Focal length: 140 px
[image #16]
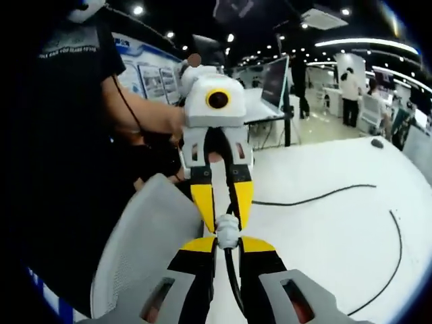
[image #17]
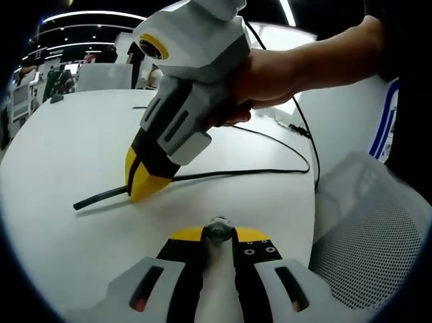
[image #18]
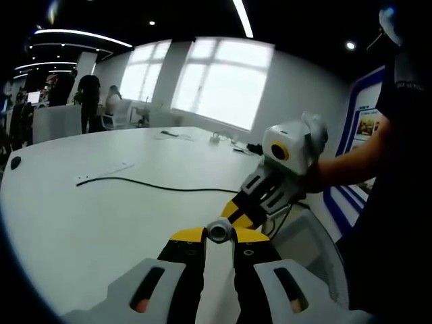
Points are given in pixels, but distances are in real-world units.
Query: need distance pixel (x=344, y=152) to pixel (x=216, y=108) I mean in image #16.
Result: ~634 millimetres
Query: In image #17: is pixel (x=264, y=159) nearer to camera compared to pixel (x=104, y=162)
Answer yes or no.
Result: no
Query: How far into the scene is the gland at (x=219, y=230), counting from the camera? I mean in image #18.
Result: ~114 millimetres
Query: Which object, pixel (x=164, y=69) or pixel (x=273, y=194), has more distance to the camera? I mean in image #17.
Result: pixel (x=273, y=194)
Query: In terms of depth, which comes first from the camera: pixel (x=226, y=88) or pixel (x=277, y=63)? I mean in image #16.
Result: pixel (x=226, y=88)
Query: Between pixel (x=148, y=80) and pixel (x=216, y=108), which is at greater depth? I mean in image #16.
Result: pixel (x=148, y=80)
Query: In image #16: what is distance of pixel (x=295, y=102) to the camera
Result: ~1678 millimetres
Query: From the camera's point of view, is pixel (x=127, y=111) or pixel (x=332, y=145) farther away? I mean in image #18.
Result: pixel (x=127, y=111)
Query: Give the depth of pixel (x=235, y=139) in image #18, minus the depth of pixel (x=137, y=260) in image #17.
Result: 1851 millimetres
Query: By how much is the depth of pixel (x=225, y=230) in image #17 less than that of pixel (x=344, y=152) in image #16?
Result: 350 millimetres
